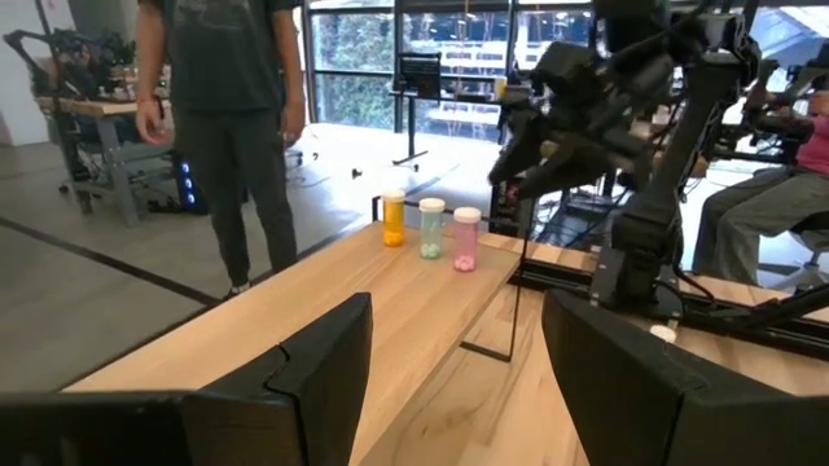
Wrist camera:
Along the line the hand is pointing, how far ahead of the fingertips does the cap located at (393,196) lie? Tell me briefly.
Approx. 34.7 centimetres.
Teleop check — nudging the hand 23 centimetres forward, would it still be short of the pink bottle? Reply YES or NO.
YES
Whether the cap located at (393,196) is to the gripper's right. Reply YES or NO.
NO
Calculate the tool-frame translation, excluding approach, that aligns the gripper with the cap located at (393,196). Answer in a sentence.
Move the gripper 3.9 centimetres to the left and 5.8 centimetres down.
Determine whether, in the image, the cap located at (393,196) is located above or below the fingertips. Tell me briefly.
The cap located at (393,196) appears above the fingertips in the image.
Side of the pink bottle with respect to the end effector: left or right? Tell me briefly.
right
